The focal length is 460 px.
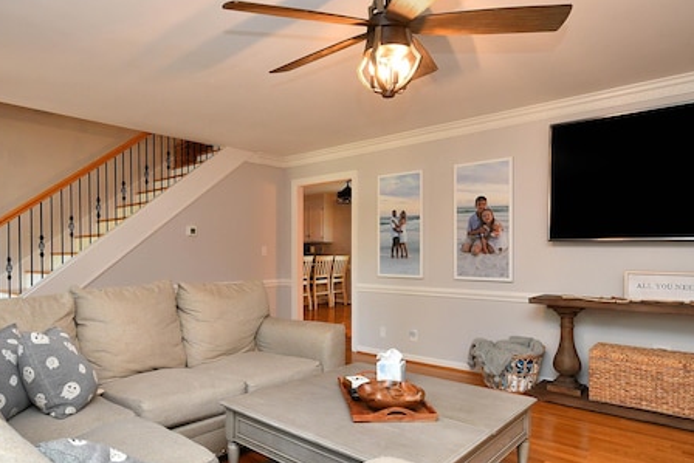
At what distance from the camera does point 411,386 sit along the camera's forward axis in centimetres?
205

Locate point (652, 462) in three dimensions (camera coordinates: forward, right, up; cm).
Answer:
(259, 169, -128)

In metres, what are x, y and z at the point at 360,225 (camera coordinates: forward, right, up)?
(5.28, 0.14, 0.06)

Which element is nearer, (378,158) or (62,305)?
(62,305)

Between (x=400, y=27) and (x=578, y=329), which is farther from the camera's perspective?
(x=578, y=329)

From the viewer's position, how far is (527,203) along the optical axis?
4107 mm

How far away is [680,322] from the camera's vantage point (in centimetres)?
345

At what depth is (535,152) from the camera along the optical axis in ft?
13.4

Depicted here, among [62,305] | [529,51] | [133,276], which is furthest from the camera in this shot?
[133,276]

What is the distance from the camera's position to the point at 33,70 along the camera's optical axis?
3.07 meters

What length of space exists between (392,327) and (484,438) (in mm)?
3252

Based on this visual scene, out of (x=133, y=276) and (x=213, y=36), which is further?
(x=133, y=276)

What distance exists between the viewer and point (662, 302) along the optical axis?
3.31 meters

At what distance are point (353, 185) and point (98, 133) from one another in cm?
330

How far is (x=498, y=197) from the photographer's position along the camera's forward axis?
4.25 m

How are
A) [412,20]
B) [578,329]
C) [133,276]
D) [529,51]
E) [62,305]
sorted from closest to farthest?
[412,20] < [62,305] < [529,51] < [578,329] < [133,276]

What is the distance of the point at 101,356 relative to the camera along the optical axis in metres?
2.41

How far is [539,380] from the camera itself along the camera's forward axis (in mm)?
3924

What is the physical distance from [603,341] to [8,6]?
446 centimetres

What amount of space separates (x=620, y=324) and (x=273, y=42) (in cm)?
328

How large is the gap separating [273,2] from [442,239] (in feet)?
9.52

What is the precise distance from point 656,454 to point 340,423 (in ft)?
6.78

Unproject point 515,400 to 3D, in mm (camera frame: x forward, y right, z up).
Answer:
(2166, 783, -793)
